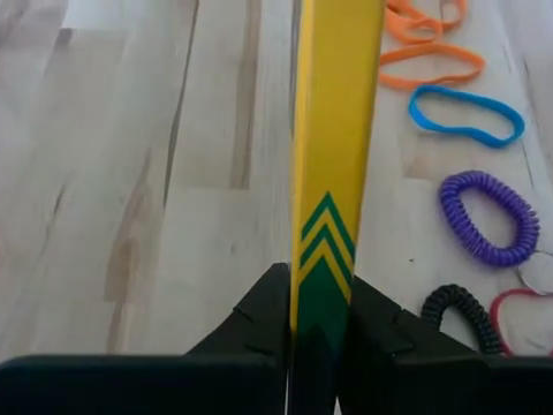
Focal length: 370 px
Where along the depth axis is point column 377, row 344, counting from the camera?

Roughly 63 millimeters from the viewpoint.

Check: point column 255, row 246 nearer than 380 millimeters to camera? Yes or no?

Yes.

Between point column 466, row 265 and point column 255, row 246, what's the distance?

That's roughly 110 millimeters.

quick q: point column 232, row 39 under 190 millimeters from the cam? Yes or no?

No.

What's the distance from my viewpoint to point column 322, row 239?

It's about 63 millimeters away.

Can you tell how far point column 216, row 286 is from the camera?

That's 181 millimeters.

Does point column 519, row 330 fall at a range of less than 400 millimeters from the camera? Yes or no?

Yes.

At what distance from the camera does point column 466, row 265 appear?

Estimated at 195 millimeters.

